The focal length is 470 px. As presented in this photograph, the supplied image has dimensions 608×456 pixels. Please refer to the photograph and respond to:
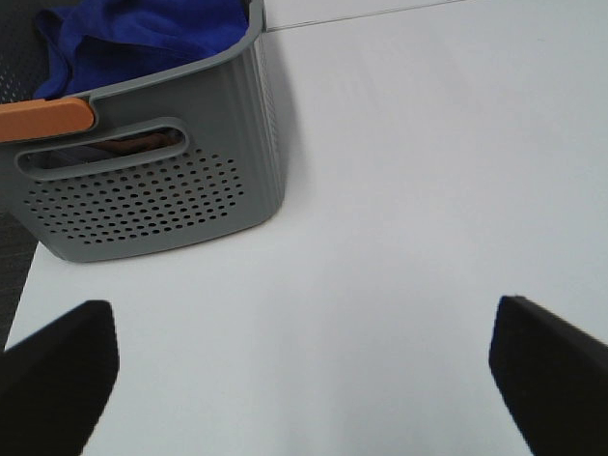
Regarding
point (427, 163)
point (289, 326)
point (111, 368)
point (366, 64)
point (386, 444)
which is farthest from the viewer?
point (366, 64)

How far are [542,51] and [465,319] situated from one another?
1.269 ft

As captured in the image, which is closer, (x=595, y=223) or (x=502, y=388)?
(x=502, y=388)

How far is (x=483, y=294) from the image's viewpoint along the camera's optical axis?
390 mm

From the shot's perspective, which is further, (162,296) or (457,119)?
(457,119)

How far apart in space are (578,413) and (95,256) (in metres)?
0.419

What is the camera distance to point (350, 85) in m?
0.579

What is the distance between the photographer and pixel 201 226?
0.426m

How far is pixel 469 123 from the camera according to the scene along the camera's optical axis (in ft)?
1.690

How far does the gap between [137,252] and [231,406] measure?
16.6 centimetres

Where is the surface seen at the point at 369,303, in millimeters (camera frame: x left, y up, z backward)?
(-54, -62, -396)

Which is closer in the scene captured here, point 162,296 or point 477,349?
point 477,349

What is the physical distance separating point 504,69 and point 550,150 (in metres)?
0.142

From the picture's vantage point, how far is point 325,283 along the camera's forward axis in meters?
0.413

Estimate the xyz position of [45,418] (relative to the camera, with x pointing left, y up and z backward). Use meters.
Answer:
(0.048, -0.035, -0.091)

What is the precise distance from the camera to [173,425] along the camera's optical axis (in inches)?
13.99

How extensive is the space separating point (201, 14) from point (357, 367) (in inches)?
16.71

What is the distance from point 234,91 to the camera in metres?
0.330

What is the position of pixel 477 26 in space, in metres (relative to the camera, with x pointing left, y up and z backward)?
(-0.230, 0.267, -0.626)

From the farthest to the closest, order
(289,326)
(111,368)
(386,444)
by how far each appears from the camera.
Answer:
1. (289,326)
2. (386,444)
3. (111,368)

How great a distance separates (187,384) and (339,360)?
0.117 metres

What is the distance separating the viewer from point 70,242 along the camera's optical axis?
0.415m

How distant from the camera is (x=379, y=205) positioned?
1.506 ft
